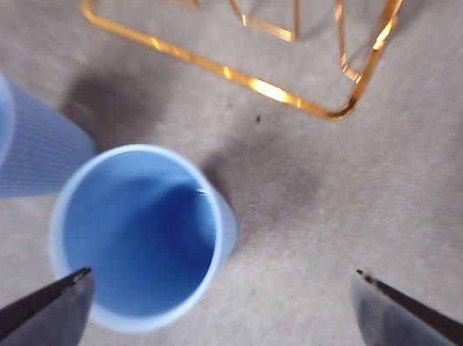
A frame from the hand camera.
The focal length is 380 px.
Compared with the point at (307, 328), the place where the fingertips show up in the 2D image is higher.
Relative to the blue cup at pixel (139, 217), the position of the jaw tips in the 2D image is lower.
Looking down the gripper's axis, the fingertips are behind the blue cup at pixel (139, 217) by 11.4 centimetres.
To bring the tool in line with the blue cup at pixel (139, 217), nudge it left.
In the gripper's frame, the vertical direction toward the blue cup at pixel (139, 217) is down.
